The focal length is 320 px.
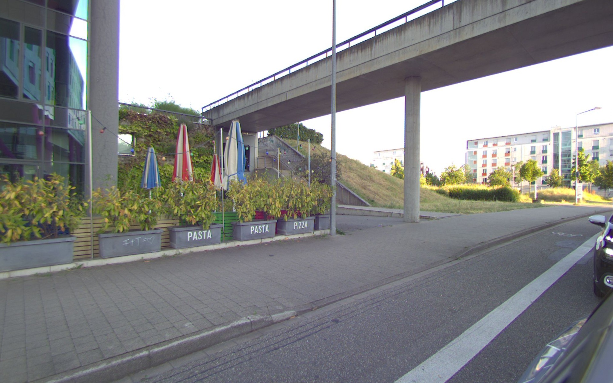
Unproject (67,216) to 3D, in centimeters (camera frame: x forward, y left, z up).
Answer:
(549, 407, -48)

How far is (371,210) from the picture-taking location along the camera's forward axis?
1591 centimetres

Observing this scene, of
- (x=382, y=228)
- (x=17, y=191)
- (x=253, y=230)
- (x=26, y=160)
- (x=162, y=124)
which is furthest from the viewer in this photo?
(x=162, y=124)

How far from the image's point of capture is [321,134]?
31988mm

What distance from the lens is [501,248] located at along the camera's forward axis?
7645 mm

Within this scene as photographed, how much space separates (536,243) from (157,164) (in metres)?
18.6

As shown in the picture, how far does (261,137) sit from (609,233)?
2645 cm

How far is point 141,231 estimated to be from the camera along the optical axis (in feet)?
19.2

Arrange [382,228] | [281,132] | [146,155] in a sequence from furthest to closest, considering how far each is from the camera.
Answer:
[281,132] > [146,155] > [382,228]

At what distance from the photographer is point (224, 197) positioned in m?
7.36

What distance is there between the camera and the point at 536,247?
7.82 m

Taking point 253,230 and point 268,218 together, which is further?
point 268,218

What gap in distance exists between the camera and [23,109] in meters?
11.3

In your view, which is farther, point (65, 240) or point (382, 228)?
point (382, 228)

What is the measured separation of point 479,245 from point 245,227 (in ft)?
18.0

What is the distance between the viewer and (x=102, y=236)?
5.47 meters

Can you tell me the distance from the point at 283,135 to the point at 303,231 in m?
20.7

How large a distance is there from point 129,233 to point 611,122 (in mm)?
108121

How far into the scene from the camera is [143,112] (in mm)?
18572

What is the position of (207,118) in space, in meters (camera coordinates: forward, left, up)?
(22.90, 6.88, 4.79)

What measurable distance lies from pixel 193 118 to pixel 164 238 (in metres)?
18.4

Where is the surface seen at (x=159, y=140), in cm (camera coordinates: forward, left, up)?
(1930, 868, 279)

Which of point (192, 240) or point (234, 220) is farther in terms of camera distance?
point (234, 220)
